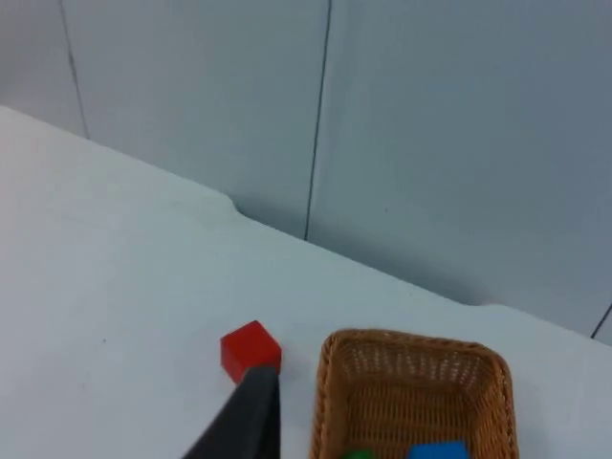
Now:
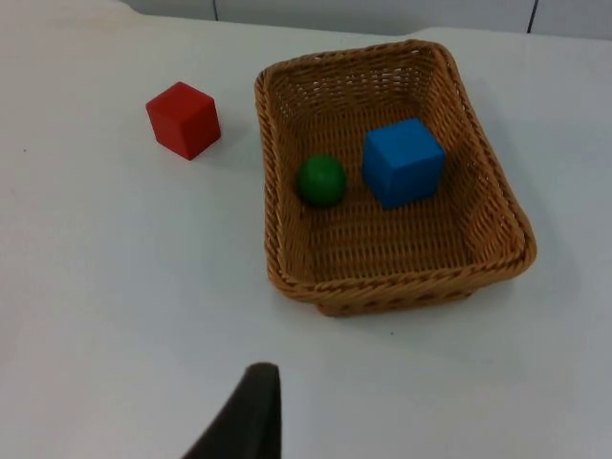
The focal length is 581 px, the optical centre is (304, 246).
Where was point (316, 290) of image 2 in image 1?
out of view
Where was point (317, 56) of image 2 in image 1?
[386, 333]
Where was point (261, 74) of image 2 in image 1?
[330, 337]
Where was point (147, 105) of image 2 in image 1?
[221, 339]
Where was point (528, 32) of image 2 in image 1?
[591, 338]
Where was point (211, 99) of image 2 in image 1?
[279, 349]
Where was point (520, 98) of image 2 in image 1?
[569, 415]
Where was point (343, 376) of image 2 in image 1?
out of view
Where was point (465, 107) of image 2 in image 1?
[510, 440]
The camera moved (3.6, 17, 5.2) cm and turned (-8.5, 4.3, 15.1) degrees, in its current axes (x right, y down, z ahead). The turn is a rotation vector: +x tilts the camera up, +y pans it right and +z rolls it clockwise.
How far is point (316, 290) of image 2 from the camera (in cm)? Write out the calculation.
Same point in image 1: out of view, so can't triangulate
Depth by eye: about 39.4 cm
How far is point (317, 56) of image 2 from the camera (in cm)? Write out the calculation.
Same point in image 1: (386, 333)
Lens distortion: small
Corrected for the turn = (386, 333) rotated by (8.5, -4.3, -15.1) degrees = (350, 229)
Parallax in y = 229 - 56 = 173 px
Pixels from centre = 229 - 246 = -17 px
Depth = (focal length * move down - pixels from centre * move ahead) / parallax = (581 * 17 - (-17) * 5.2) / 173 = (9877 - (-88.4)) / 173 = 9965.4 / 173 = 57.6 cm
